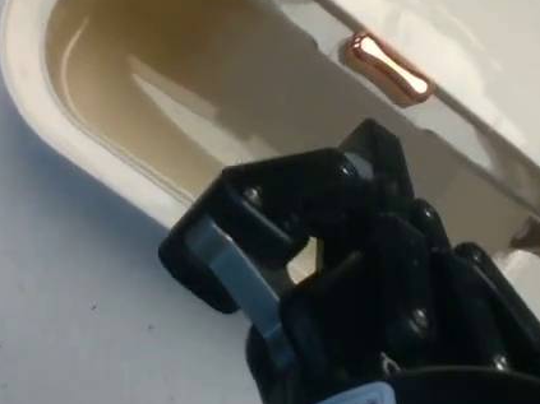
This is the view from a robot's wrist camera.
### Any idea how wide the small copper handle @ (367, 54) is, in metres?
~0.016 m

### Give me the depth of the small copper handle @ (367, 54). Use metres.
~0.342 m

### how long is the small copper handle @ (367, 54)
Use metres.
~0.043 m

